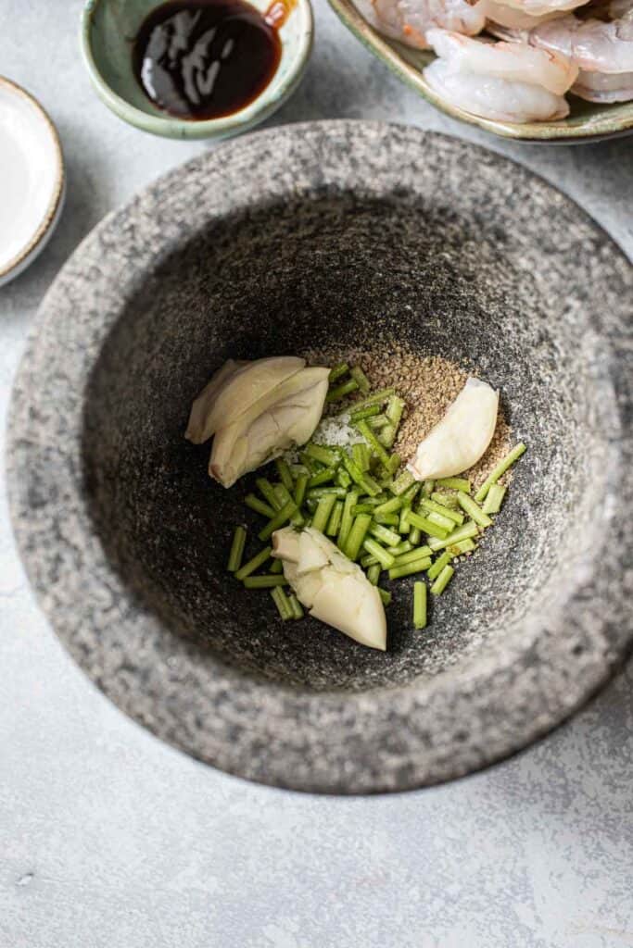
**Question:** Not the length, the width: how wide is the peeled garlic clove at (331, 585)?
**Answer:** About 1.5 centimeters

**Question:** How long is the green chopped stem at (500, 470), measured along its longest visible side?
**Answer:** About 1.6 centimeters

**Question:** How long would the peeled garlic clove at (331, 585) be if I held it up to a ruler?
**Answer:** About 3.5 centimeters

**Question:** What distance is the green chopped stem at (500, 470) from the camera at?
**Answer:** About 33.3 centimeters

